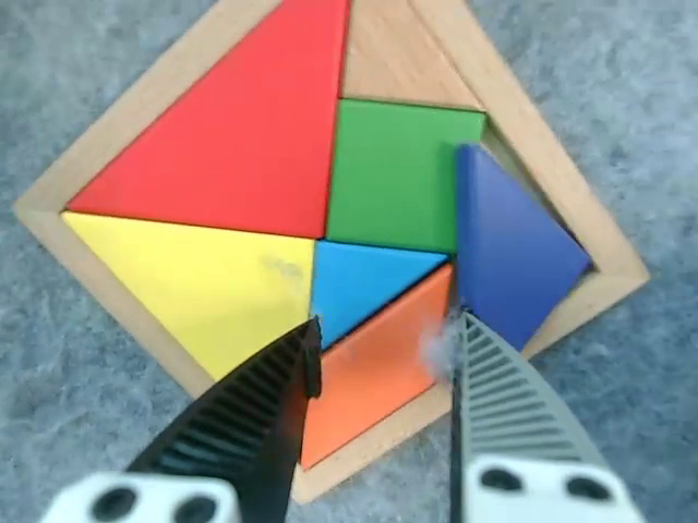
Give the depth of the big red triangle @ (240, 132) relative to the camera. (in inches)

I'd estimate 4.8 in.

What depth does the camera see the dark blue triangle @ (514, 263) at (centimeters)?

Depth: 12.7 cm.

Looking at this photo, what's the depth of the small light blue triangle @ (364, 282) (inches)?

Estimated at 5.1 in.

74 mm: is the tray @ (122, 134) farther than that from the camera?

yes

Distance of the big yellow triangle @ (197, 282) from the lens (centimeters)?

Close to 13.4 cm.

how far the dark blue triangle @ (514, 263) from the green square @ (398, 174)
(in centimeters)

Around 3.7 cm.

